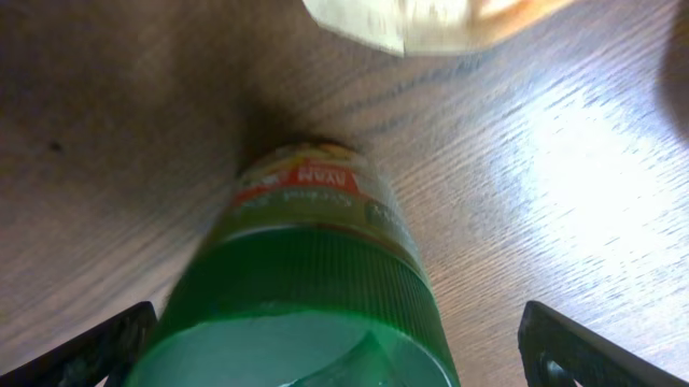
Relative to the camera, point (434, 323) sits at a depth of 7 cm.
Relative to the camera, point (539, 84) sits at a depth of 12 cm.
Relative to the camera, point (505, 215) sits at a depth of 14 cm.
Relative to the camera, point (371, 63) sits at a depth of 12 cm.
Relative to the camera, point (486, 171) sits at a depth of 14 cm.
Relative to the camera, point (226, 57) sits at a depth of 12 cm.
